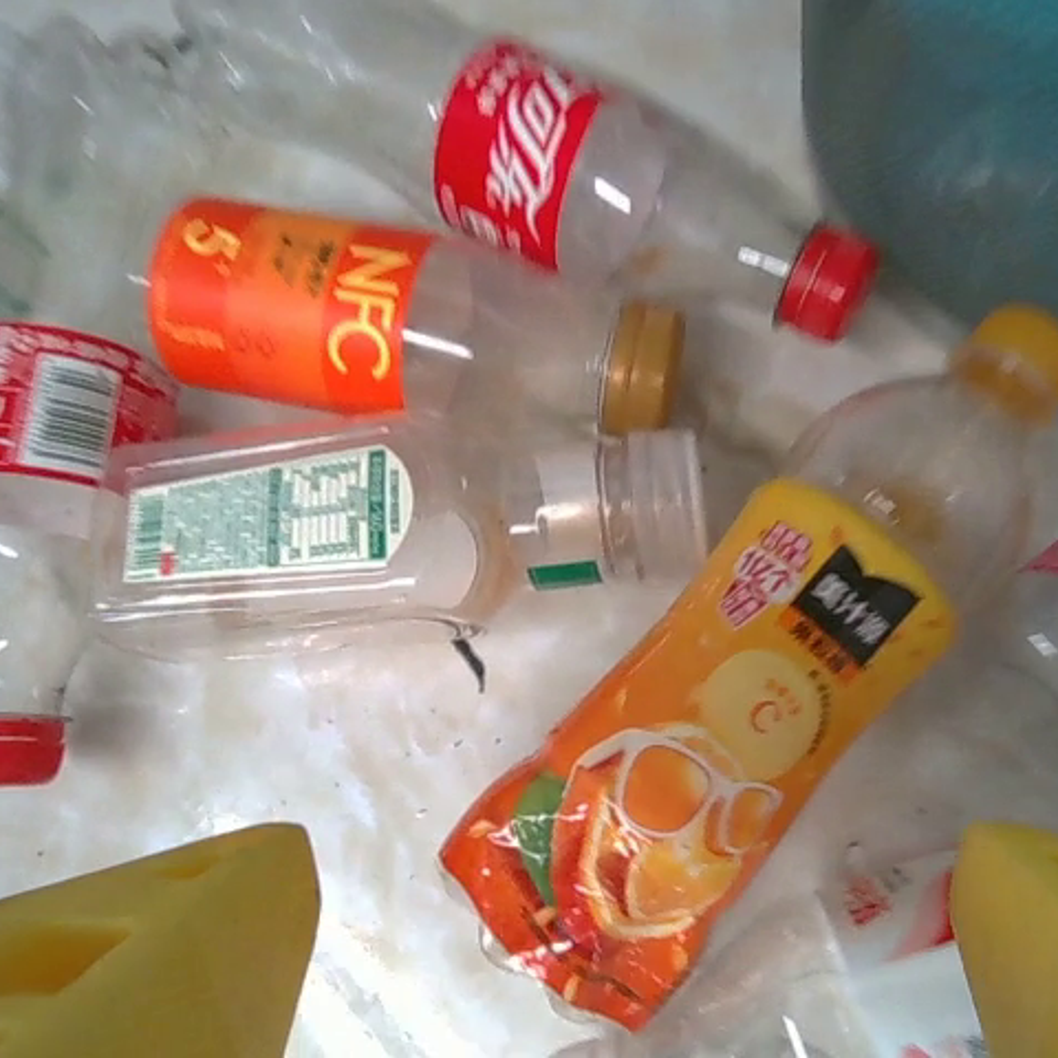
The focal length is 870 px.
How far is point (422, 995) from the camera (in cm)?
23.7
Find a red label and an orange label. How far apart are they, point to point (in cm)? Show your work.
Red label: at (519, 115), depth ≈ 23.7 cm
Orange label: at (278, 307), depth ≈ 23.4 cm
Difference across the image ≈ 8.4 cm
Depth difference = 23.7 - 23.4 = 0.3 cm
Distance = sqrt(difference across the image^2 + depth difference^2) = sqrt(8.4^2 + 0.3^2) = 8.4 cm
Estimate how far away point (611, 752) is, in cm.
19.2
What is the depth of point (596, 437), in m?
0.243
